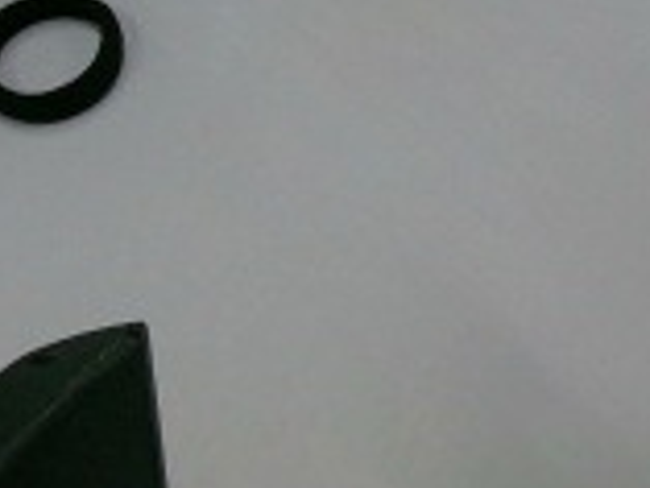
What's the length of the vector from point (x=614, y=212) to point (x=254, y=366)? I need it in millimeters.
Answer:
93 mm
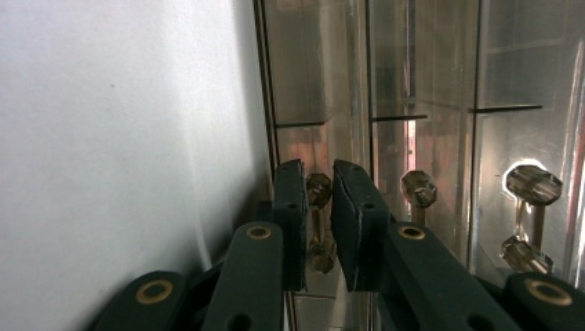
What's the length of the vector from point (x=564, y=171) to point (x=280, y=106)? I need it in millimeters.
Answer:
94 mm
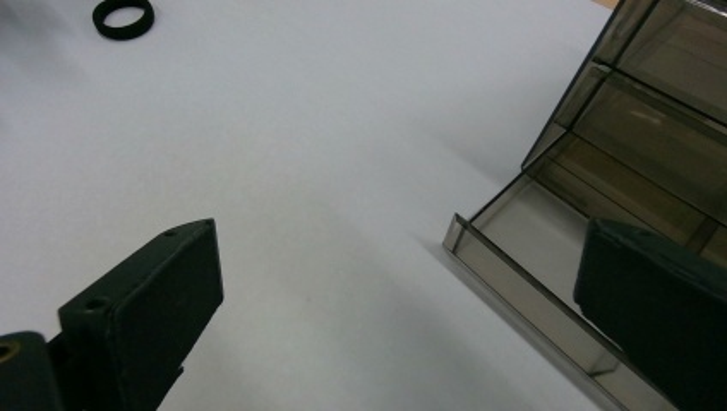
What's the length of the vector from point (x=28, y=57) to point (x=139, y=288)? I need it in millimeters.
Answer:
292 mm
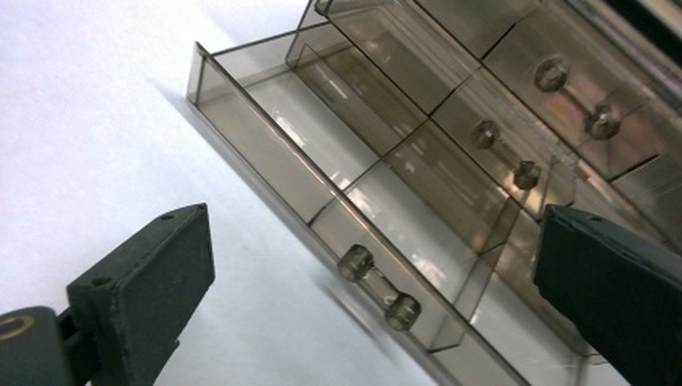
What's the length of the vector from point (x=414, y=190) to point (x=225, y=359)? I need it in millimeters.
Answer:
124 mm
